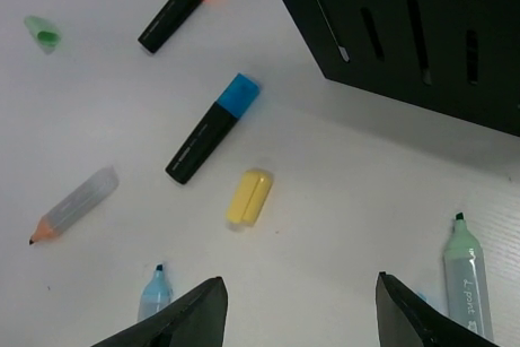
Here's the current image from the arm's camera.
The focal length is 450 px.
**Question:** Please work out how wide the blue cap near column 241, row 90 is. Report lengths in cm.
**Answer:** 2.2 cm

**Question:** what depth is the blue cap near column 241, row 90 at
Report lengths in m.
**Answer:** 0.369 m

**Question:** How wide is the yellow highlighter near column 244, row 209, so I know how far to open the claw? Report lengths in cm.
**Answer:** 2.2 cm

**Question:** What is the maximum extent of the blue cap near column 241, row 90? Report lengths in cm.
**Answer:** 3.2 cm

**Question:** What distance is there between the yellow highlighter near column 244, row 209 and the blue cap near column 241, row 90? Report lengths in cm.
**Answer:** 10.5 cm

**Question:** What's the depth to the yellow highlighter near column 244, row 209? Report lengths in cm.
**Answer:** 33.6 cm

